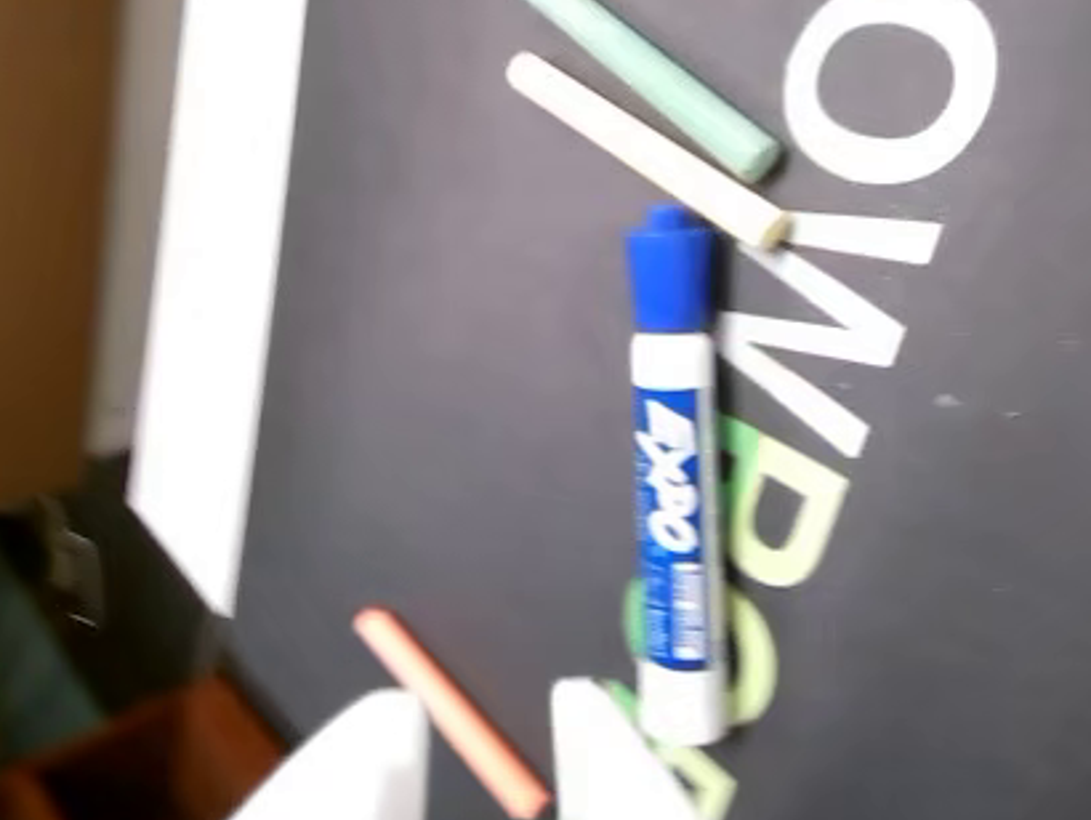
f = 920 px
Does the blue marker measure wider than 28 mm across? Reply YES or NO.
NO

what length is the blue marker
(Unit: millimeters) Number only.
120

From the camera's point of view, is the orange stick seen at [469, 733] or the blue marker farther away?
orange stick

